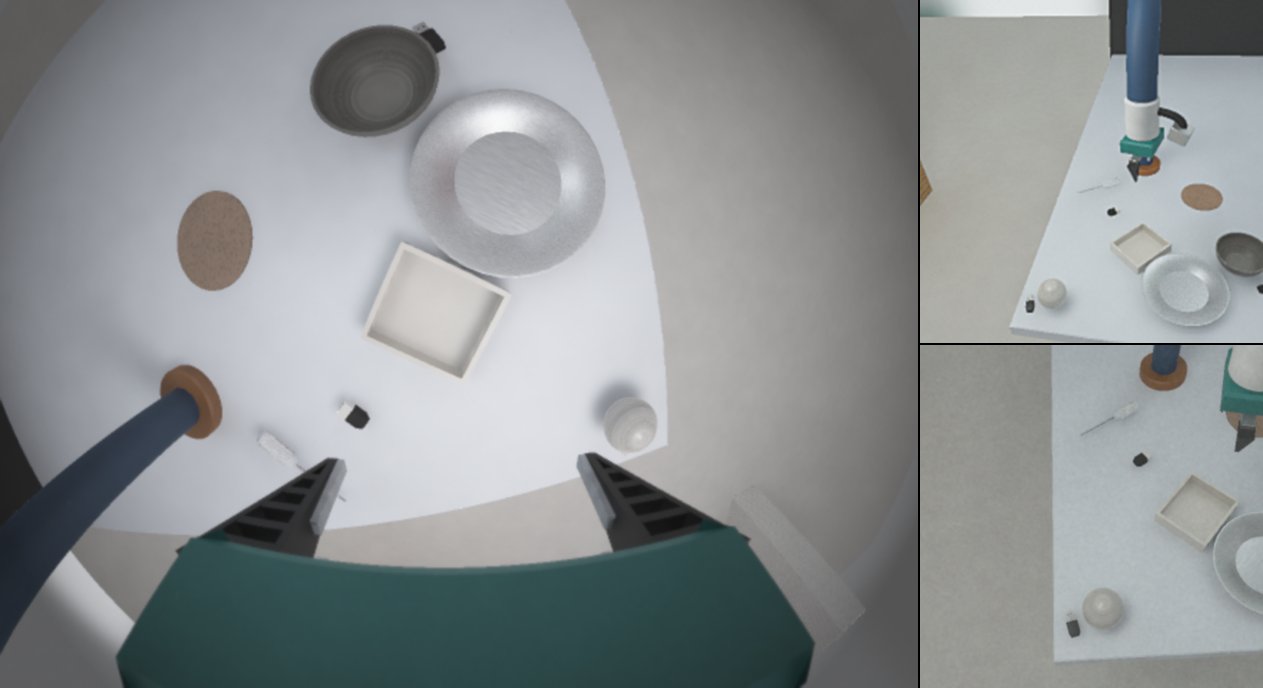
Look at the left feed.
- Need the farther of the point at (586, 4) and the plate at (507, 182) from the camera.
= point at (586, 4)
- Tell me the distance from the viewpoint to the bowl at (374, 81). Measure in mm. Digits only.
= 253
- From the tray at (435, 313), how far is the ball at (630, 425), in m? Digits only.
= 0.21
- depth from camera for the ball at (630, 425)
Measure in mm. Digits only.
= 298
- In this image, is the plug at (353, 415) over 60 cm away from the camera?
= no
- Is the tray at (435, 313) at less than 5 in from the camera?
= no
